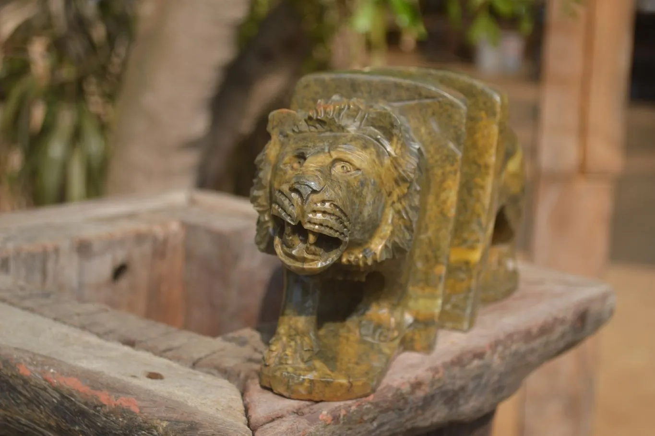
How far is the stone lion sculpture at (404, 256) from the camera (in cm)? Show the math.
Edges: (370, 69), (370, 393)
Physical span ≈ 18.7 cm
Apparent span = 393 − 69 = 324 px
Focal length ≈ 2500 px
Distance from the camera = focal length × physical span ÷ apparent span = 2500 × 18.7 ÷ 324 = 144.3 cm
